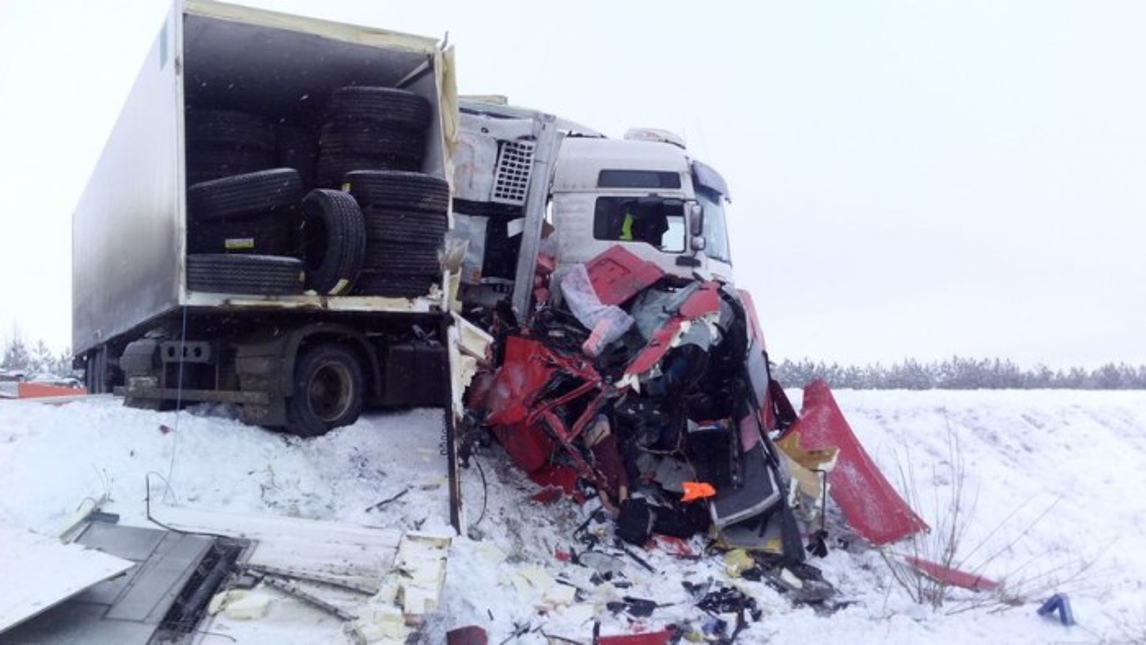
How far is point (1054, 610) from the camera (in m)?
6.449
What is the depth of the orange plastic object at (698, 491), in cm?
744.1
